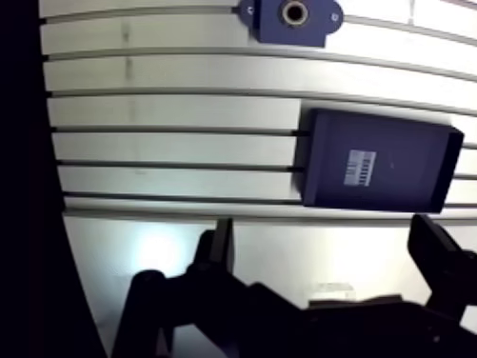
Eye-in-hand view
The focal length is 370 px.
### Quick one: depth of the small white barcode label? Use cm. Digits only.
47.8

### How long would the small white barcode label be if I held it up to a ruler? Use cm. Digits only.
5.0

